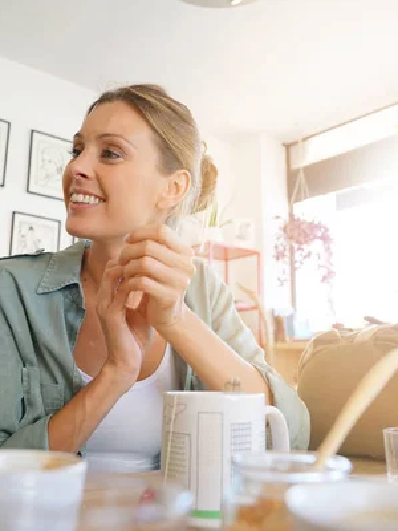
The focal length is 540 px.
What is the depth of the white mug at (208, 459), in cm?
49.1
